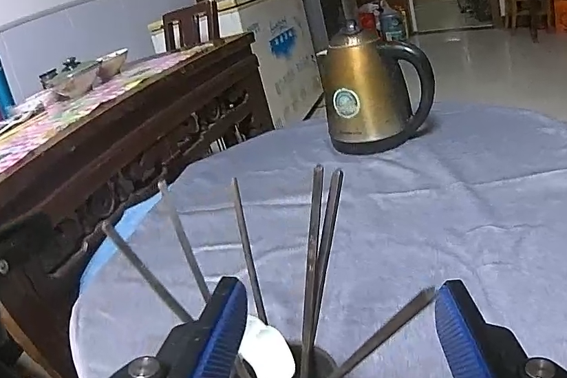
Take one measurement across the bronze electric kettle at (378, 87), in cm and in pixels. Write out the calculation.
Physical span ≈ 20.8 cm
Endpoints: (369, 31), (388, 149)
Apparent span = √((388 − 369)² + (149 − 31)²) = 120 px
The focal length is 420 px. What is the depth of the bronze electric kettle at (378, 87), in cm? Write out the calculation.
Distance = focal length × physical span / apparent span = 420 × 20.8 / 120 = 72.8 cm
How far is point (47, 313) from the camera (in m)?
0.53
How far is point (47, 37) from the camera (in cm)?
151.9
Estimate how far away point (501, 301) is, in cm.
42.7
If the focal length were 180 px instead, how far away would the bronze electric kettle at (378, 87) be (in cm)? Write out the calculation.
Distance = focal length × physical span / apparent span = 180 × 20.8 / 120 = 31.2 cm
